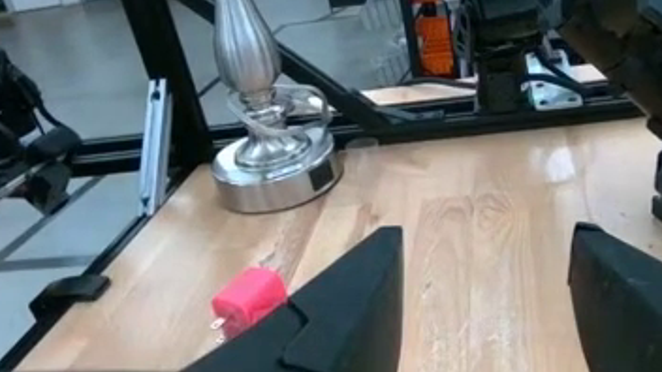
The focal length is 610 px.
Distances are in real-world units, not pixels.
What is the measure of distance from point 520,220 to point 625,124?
0.616ft

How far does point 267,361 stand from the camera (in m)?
0.063

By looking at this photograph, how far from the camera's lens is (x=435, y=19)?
7.725 feet

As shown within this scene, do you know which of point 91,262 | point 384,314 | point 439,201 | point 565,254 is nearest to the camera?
point 384,314

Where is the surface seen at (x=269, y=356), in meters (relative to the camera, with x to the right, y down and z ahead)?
(-0.006, 0.017, 0.063)

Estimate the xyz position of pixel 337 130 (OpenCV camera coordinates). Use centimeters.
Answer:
(0.9, -6.0, 65.6)

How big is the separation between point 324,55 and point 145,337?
2.897 m

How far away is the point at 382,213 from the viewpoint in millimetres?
525

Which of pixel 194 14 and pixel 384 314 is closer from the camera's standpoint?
pixel 384 314

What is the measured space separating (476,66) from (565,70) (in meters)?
0.109

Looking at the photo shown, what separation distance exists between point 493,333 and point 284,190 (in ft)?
0.844

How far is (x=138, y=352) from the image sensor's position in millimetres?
445

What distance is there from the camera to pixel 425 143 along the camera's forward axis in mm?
620

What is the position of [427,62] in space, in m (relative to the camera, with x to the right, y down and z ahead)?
(0.401, -0.507, 2.448)

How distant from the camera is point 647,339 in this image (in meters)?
0.071

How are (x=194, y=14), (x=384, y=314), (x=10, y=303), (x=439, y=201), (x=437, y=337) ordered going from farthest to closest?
(x=10, y=303)
(x=194, y=14)
(x=439, y=201)
(x=437, y=337)
(x=384, y=314)

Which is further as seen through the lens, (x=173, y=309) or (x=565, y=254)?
(x=173, y=309)

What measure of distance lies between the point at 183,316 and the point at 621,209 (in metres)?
0.338

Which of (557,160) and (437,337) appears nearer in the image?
(437,337)

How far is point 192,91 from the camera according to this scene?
0.679 meters

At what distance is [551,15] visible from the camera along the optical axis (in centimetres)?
41.2

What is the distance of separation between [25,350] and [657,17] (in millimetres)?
481

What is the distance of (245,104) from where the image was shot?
1.877ft
